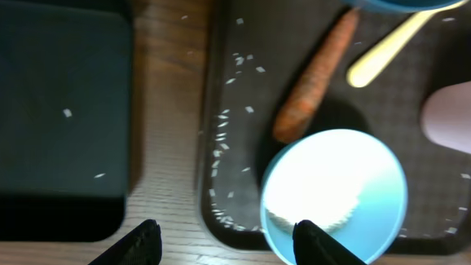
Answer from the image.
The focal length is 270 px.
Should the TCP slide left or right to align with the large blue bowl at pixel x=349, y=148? right
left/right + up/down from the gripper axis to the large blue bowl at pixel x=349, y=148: right 106 millimeters, then down 33 millimeters
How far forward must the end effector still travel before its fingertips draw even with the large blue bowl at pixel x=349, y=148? approximately 129 millimeters
